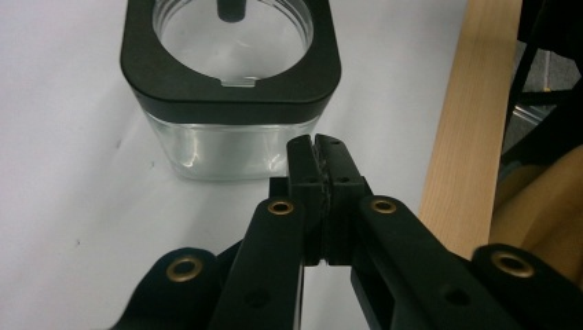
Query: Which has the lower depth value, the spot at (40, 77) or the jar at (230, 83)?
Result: jar at (230, 83)
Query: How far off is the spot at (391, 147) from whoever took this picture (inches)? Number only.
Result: 7.8
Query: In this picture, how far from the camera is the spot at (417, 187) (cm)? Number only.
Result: 19.1
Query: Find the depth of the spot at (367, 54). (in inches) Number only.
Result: 8.9
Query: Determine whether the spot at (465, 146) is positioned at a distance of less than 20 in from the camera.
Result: yes
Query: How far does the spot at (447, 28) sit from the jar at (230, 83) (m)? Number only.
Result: 0.240
